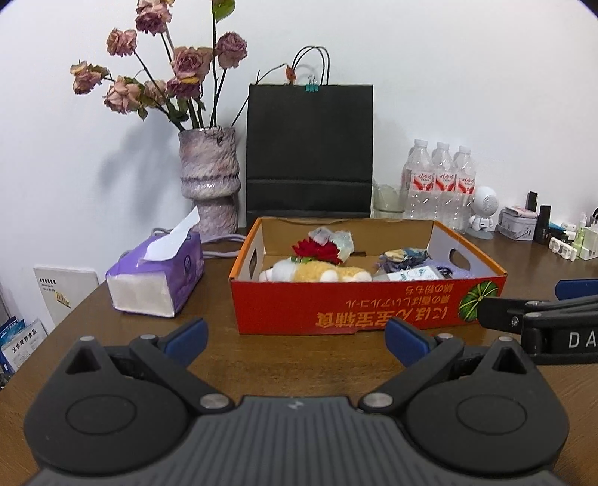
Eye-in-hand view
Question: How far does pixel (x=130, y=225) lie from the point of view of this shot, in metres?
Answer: It's roughly 0.712 metres from the lens.

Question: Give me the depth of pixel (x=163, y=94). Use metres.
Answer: Looks like 0.467 metres.

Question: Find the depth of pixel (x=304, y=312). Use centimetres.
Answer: Maybe 28.8 centimetres.

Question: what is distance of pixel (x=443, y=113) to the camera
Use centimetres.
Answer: Its depth is about 57.8 centimetres.

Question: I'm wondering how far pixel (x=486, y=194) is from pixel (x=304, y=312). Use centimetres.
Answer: I'd say 60.1 centimetres.

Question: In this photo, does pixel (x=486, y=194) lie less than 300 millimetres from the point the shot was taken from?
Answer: no

